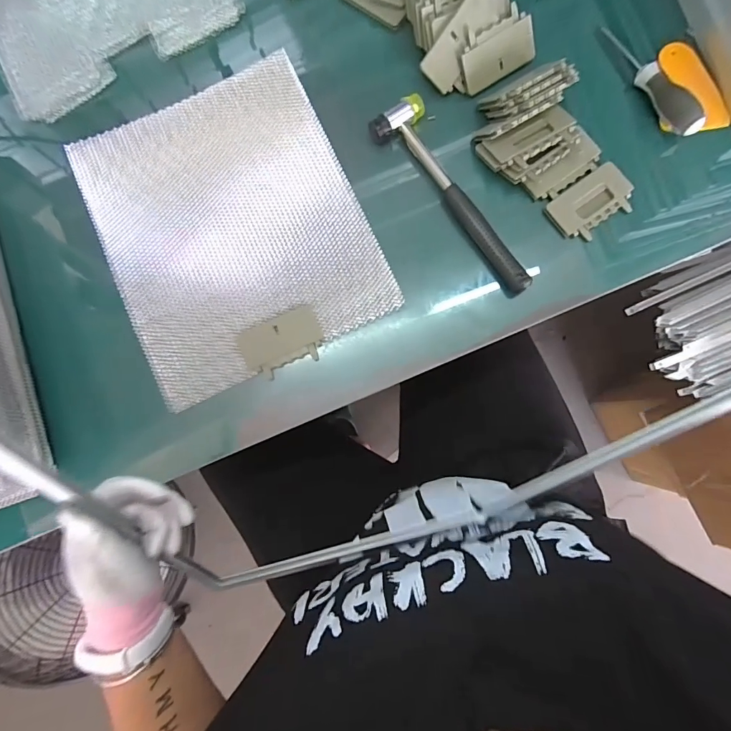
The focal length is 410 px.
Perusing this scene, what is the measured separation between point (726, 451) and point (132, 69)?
1.327m

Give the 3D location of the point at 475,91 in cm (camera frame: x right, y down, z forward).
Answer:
(12.1, -30.3, 45.2)

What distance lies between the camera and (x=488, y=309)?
0.447m

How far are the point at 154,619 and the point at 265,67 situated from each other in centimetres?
57.2

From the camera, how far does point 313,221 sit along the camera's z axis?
45.3 centimetres

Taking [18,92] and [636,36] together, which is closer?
[18,92]

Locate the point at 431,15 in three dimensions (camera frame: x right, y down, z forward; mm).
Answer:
(69, -366, 429)

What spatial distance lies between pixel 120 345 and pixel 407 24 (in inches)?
21.72

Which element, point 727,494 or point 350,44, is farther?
point 727,494

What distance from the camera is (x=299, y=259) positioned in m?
0.451

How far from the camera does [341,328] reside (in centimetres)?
44.1

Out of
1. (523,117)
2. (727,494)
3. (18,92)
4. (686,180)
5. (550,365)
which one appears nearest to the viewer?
(523,117)

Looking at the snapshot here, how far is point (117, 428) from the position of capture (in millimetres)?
529

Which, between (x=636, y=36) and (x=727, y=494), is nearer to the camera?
(x=636, y=36)

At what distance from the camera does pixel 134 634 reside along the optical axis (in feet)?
1.058

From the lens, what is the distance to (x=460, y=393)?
0.579 meters

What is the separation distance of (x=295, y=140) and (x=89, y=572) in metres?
0.448

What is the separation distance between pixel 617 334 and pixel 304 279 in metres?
0.894

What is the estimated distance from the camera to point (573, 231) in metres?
0.431

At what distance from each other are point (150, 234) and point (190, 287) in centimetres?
7.2

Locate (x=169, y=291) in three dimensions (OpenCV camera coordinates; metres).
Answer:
(-0.213, -0.081, 0.445)

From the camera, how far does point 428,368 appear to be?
0.468 m

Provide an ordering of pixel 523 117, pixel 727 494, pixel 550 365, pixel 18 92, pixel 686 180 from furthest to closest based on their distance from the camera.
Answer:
pixel 550 365
pixel 727 494
pixel 686 180
pixel 18 92
pixel 523 117
